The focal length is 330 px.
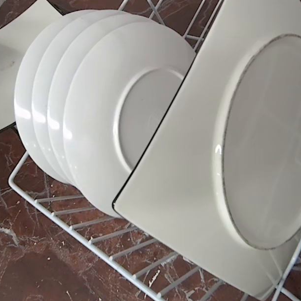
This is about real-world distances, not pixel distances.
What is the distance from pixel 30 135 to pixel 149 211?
0.187 meters

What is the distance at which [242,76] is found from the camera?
225 millimetres

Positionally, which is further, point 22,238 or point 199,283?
point 22,238

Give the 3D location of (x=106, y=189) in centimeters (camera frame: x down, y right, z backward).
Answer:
(3.4, -4.4, -33.1)

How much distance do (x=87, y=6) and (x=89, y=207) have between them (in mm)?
366

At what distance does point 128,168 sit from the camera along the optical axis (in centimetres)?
33.4

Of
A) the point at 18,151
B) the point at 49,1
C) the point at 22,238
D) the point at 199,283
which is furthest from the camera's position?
the point at 49,1

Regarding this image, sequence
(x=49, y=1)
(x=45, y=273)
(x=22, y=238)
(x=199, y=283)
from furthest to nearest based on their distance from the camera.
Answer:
(x=49, y=1), (x=22, y=238), (x=45, y=273), (x=199, y=283)

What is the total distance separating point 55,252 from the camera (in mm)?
454

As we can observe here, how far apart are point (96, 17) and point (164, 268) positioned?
0.895ft

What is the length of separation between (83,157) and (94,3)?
40.0cm

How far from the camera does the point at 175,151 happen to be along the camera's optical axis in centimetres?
21.1

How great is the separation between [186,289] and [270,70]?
0.809 ft

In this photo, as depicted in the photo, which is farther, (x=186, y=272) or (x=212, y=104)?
(x=186, y=272)

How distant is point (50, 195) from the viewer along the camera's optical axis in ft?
1.593

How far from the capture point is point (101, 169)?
12.68 inches

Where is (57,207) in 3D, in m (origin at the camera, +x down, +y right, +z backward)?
(0.072, -0.132, -0.476)

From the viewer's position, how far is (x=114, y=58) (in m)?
0.310

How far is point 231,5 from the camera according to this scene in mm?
222

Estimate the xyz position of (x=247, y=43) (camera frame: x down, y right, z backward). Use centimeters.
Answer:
(-7.0, 6.6, -22.7)

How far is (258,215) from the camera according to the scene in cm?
26.3

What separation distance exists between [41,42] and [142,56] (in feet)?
0.351
